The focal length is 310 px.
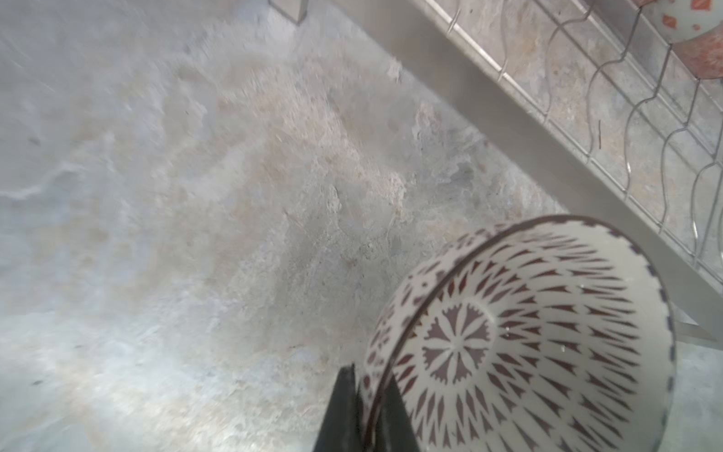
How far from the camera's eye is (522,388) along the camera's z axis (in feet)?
0.433

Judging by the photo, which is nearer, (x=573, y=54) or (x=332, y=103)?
(x=332, y=103)

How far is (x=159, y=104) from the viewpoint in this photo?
0.495ft

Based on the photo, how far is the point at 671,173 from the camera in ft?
0.909

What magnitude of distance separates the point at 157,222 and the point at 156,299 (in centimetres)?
3.4

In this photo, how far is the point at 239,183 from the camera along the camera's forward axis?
0.161m

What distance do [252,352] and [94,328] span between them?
68mm

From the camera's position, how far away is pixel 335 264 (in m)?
0.175

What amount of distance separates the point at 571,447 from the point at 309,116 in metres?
0.186

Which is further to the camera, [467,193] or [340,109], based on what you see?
[467,193]

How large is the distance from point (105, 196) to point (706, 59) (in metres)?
0.377

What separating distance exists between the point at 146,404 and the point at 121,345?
2.8cm

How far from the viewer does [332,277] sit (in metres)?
0.174

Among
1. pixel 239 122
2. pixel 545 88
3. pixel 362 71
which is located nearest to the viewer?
pixel 239 122

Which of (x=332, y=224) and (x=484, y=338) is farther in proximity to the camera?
(x=332, y=224)

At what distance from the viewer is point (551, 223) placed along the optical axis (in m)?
0.095

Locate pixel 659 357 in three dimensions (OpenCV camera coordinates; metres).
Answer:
(0.111, 0.045, 0.114)

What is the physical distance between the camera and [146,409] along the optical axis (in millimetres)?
145

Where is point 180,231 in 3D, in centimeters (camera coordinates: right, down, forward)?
(-8.8, 0.2, 15.2)

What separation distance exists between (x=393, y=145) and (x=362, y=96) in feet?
0.110

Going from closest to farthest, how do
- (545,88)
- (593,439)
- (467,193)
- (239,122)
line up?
(593,439) → (239,122) → (467,193) → (545,88)

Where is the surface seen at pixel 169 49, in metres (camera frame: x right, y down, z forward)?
(-0.097, -0.084, 0.153)

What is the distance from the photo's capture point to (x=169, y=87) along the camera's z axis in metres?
0.152
